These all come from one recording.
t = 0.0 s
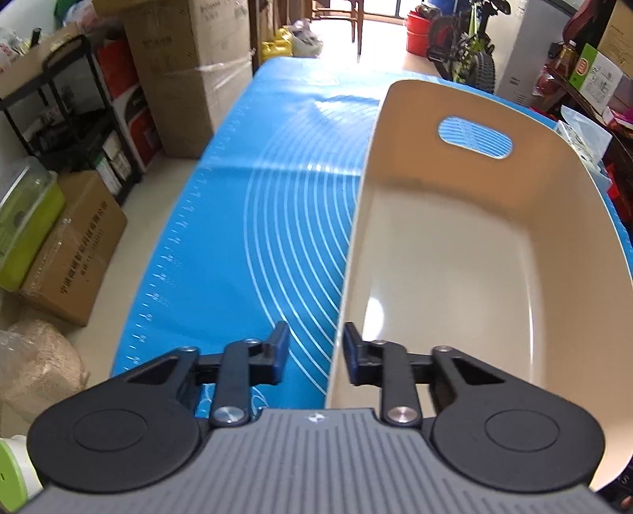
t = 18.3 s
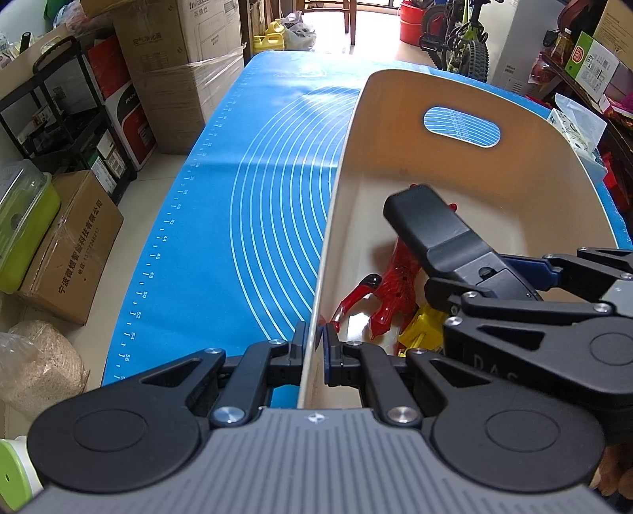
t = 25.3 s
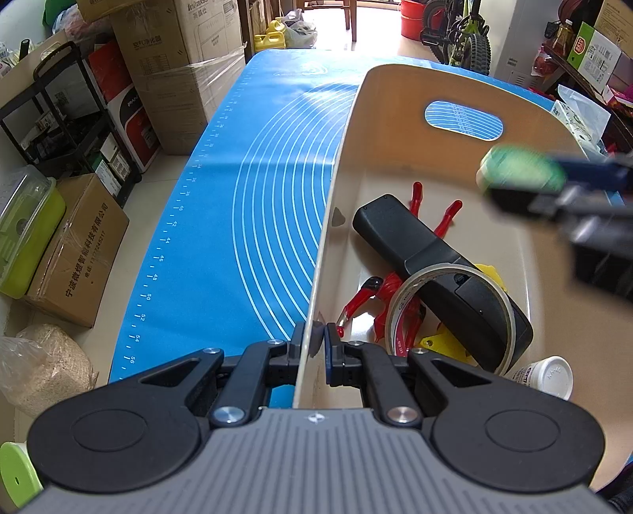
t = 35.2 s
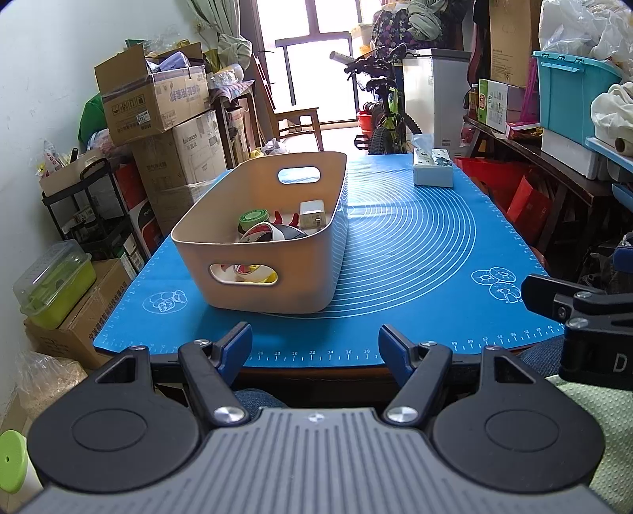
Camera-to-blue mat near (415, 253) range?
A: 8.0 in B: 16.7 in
B
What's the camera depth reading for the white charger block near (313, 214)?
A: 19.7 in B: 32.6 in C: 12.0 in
A
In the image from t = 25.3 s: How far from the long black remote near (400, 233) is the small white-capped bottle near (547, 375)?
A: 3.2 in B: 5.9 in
B
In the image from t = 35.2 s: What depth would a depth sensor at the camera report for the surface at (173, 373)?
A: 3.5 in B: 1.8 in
A
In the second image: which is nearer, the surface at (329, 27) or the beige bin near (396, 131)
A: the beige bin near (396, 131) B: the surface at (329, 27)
A
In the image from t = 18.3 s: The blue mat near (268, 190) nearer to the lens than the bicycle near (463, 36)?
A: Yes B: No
A
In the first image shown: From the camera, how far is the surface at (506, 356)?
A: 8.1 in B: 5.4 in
A
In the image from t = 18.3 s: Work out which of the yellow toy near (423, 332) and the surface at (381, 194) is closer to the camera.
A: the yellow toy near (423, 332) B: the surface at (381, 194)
A
